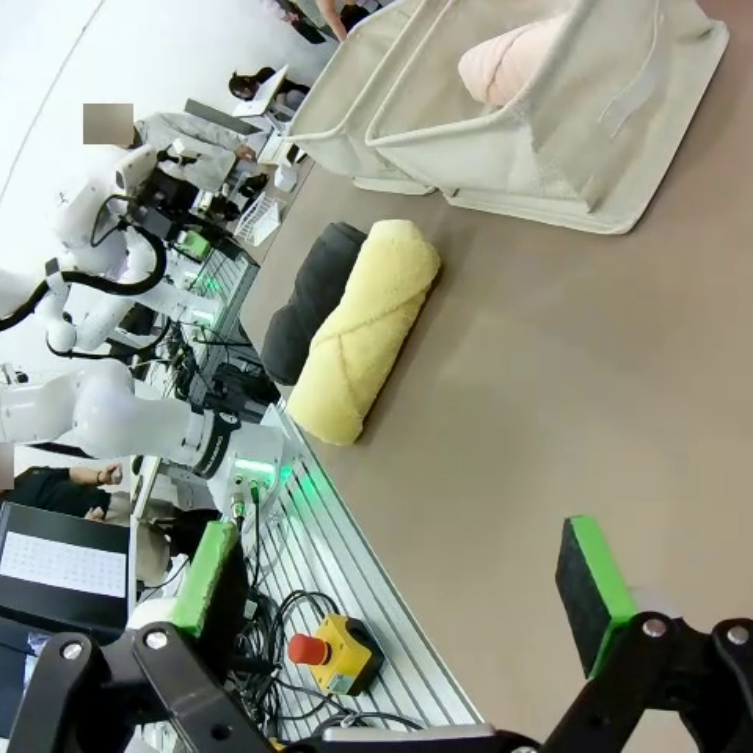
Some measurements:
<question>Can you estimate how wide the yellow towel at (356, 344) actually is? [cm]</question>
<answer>7.3</answer>
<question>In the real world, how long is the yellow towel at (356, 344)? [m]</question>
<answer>0.217</answer>
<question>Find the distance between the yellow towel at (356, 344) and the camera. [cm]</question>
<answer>53.0</answer>
